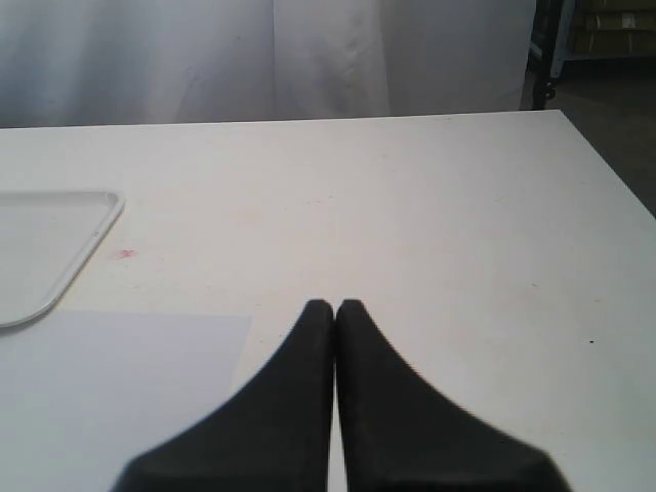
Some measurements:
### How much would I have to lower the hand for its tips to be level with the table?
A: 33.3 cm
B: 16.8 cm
B

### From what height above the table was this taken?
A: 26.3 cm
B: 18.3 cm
A

